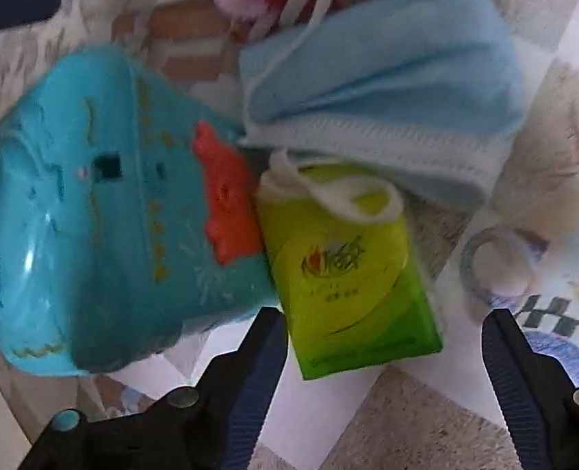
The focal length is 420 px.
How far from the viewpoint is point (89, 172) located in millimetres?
83

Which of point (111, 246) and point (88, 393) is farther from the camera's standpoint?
point (88, 393)

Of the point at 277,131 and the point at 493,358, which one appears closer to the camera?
the point at 493,358

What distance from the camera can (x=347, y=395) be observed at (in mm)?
143

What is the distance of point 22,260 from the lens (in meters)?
0.090

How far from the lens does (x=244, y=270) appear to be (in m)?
0.124

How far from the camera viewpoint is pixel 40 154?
90 mm

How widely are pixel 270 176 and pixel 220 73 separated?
0.247 ft

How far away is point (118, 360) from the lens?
0.088 m

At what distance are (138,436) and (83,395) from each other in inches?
6.70

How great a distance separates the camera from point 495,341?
9.4 centimetres

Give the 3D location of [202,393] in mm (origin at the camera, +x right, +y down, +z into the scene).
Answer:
(-20, 33, 83)

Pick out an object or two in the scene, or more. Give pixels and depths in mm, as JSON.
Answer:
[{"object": "green tissue pack", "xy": [346, 271], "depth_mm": 120}]

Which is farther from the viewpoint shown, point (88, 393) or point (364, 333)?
point (88, 393)

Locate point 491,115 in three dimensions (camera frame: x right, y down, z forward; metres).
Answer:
(0.058, -0.035, 0.108)

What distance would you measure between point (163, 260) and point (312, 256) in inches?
1.98

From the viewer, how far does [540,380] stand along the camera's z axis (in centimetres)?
7.3

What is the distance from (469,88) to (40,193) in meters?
0.119
